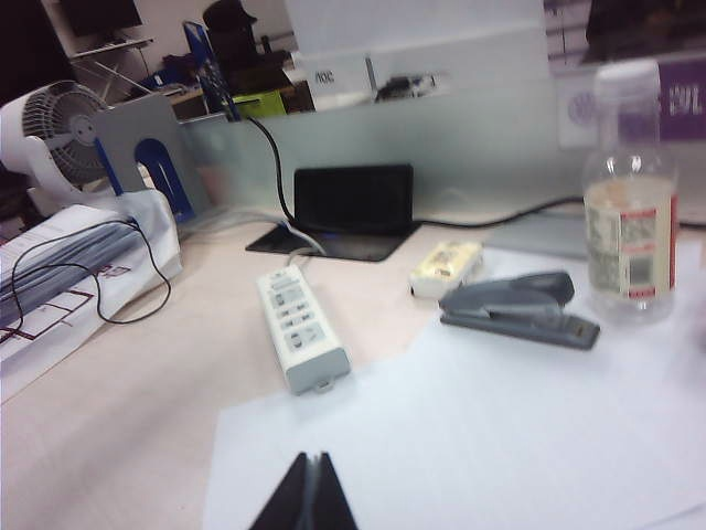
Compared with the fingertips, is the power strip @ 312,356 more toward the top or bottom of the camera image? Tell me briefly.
The power strip @ 312,356 is closer to the top edge than the fingertips.
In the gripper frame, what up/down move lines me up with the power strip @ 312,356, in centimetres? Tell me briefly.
It's 21.0 centimeters down in the gripper's frame.
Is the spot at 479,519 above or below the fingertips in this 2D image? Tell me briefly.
In the 2D image, the spot at 479,519 is below the fingertips.
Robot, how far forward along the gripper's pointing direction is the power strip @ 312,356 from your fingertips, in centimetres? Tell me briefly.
Approximately 26.1 centimeters.
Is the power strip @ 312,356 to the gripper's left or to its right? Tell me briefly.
I'm going with left.
